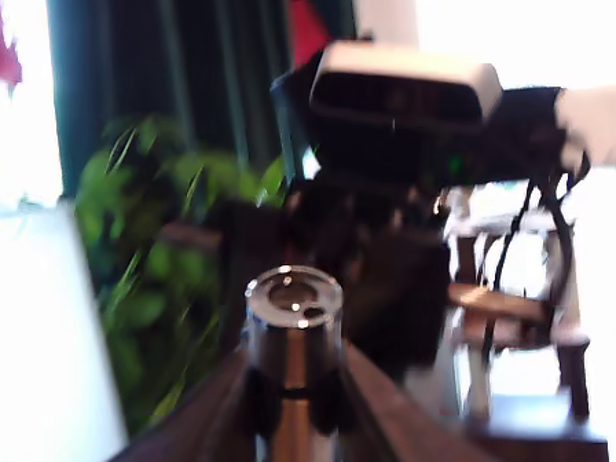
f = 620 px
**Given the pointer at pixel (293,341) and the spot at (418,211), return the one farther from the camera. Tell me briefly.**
The spot at (418,211) is more distant.

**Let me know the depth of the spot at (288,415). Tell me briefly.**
Roughly 0.111 meters.

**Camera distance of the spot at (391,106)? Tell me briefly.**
Around 0.277 meters.

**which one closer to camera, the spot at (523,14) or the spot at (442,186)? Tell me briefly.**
The spot at (442,186) sits closer.

